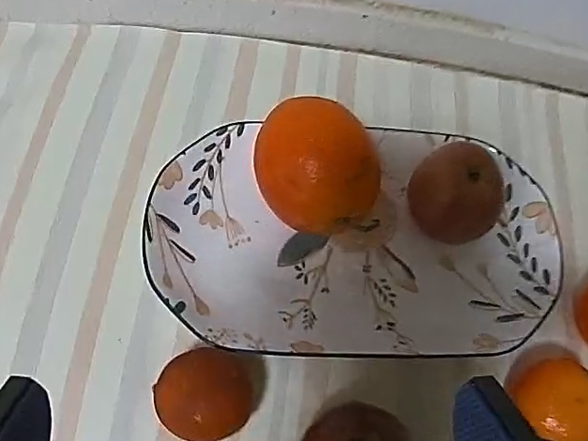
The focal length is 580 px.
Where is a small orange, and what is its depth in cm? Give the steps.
Location: (205, 391)
Endpoints: (156, 411), (250, 379)
Apparent size = √((250 − 156)² + (411 − 379)²) = 99 px
True size ≈ 5.4 cm
Distance = focal length × true size ÷ apparent size = 580 × 5.4 ÷ 99 = 31.6 cm
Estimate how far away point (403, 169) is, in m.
0.393
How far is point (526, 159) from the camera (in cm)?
41.6
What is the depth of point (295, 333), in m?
0.340
